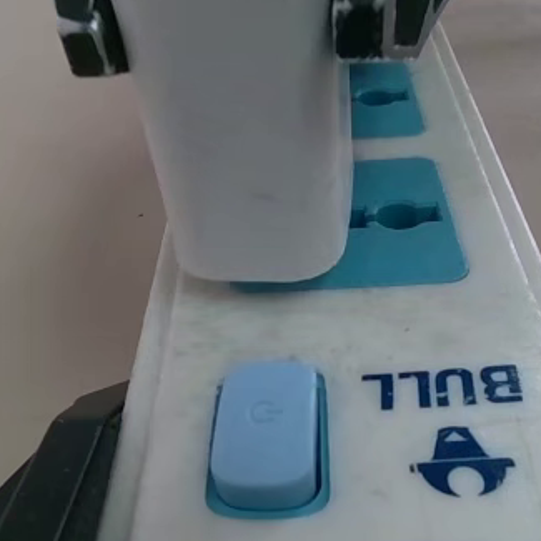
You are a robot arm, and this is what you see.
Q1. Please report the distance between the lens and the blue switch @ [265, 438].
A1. roughly 66 mm

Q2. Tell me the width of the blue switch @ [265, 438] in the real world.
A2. roughly 11 mm

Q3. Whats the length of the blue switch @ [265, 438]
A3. roughly 17 mm

